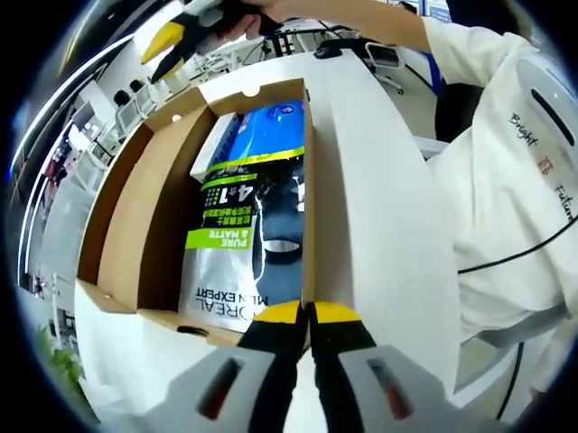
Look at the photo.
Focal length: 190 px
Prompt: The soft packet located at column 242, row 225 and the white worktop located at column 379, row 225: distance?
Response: 14.2 centimetres

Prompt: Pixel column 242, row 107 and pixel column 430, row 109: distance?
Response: 184.8 centimetres

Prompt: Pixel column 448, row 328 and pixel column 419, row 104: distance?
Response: 193.2 centimetres

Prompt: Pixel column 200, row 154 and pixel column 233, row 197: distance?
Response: 10.2 centimetres

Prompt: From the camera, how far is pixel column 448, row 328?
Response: 13.3 centimetres

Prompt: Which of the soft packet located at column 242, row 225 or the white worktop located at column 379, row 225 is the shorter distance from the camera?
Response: the soft packet

